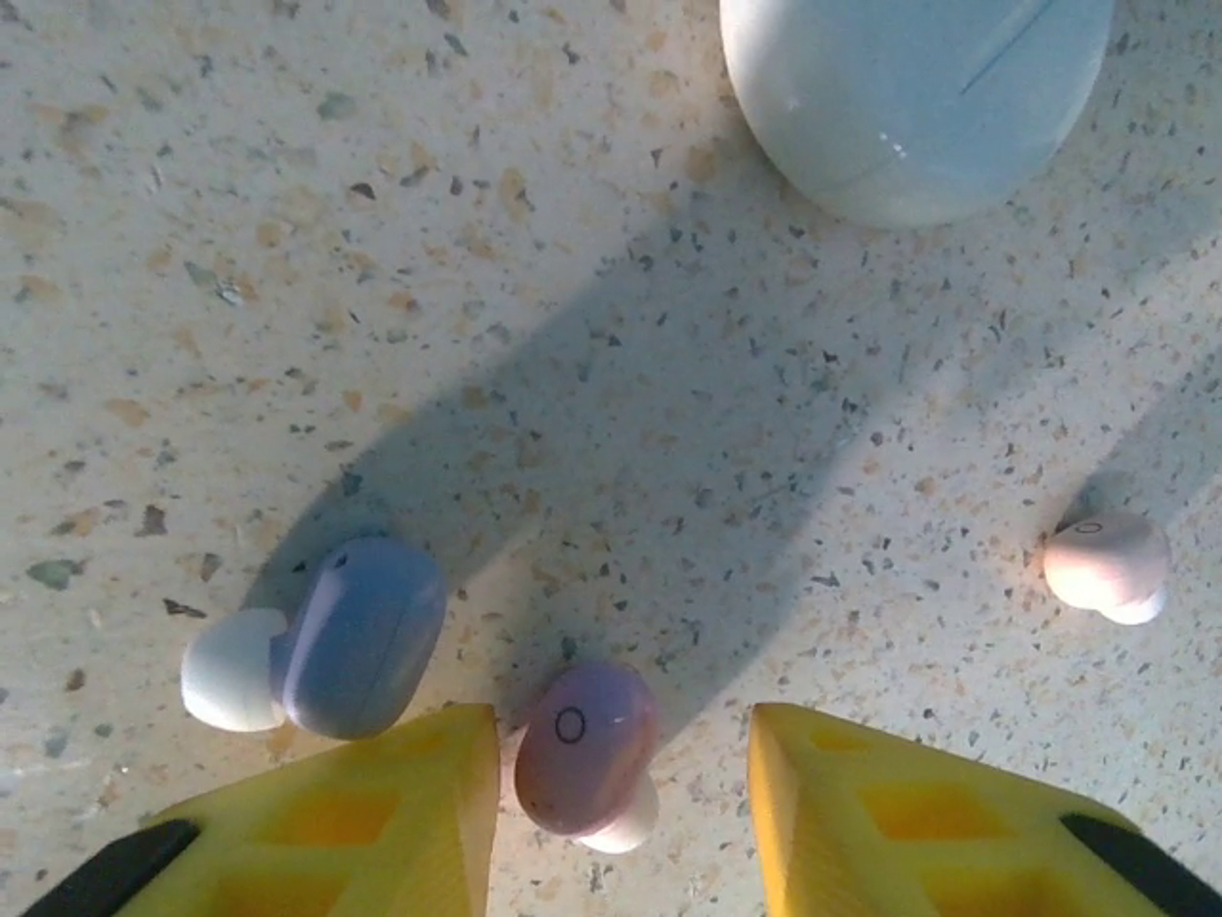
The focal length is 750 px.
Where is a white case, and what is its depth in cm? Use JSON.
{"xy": [917, 98], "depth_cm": 7.8}
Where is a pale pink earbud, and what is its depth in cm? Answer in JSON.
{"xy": [1106, 562], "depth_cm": 12.3}
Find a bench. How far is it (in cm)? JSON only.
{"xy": [631, 344], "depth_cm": 9.3}
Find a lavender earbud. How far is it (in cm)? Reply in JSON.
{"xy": [359, 637], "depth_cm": 7.5}
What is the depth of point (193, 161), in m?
0.071
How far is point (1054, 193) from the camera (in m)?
0.116
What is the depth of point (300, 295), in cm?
7.7
